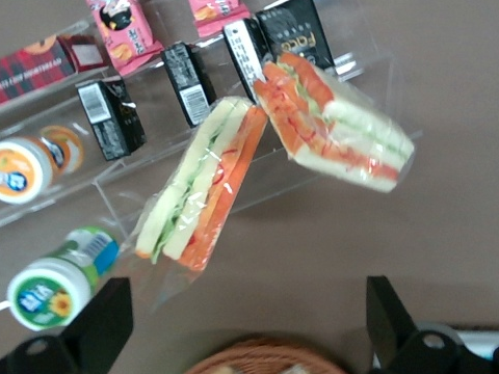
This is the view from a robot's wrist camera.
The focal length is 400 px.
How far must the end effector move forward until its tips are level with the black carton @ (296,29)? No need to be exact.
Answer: Around 9 in to go.
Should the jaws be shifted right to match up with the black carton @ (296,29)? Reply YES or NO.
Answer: YES
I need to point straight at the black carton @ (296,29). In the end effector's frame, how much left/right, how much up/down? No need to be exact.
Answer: The gripper should go 1 in to the right and 5 in up.
